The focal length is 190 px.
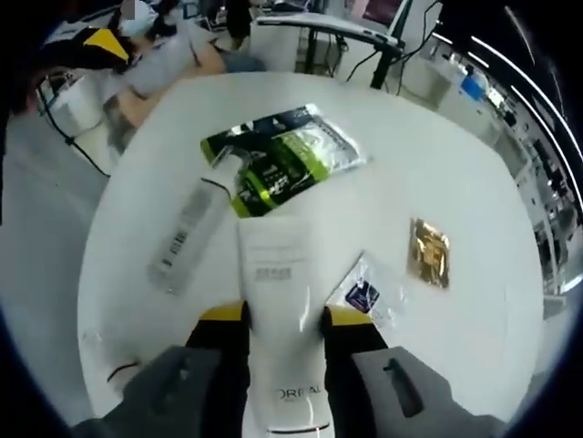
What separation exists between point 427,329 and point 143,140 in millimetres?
392

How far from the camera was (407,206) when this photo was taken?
7.15 inches

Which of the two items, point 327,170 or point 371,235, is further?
point 327,170

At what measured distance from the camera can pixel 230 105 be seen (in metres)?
0.230

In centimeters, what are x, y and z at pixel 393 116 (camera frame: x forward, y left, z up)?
(27.6, -19.3, 18.9)

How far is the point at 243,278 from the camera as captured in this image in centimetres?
13.3

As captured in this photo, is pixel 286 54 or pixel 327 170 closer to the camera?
pixel 327 170

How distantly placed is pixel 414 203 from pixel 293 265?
154mm

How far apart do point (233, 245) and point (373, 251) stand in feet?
0.382

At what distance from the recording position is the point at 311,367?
0.107m

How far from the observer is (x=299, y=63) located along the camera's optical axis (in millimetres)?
1246

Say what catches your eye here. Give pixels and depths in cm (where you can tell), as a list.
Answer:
- gold sachet (429, 253): 15.8 cm
- small clear sachet (366, 294)
- white tube (279, 292): 13.1 cm
- clear bottle (188, 230)

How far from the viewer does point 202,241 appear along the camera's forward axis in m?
0.142

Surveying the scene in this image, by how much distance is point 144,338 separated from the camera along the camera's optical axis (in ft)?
0.322

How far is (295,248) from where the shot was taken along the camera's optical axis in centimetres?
14.8

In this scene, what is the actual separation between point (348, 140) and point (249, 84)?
203 mm

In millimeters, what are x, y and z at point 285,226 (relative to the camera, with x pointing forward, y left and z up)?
(155, 2, -5)

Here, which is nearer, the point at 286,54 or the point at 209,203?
the point at 209,203
